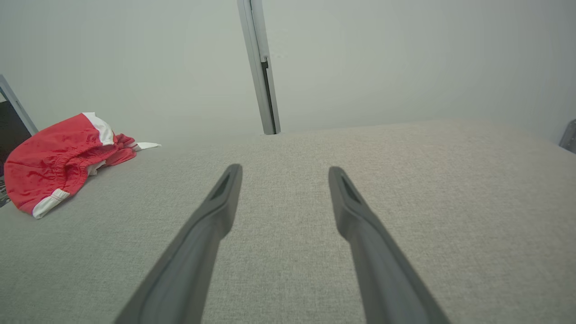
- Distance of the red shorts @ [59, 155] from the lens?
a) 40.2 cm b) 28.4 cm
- a
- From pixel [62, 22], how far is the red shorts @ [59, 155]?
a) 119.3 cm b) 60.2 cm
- b
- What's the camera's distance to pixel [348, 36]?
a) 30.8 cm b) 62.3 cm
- b
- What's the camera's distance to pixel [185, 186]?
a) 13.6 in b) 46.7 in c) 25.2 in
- a
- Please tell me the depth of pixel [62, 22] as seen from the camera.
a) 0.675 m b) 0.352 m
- a
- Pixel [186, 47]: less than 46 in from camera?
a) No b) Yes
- b
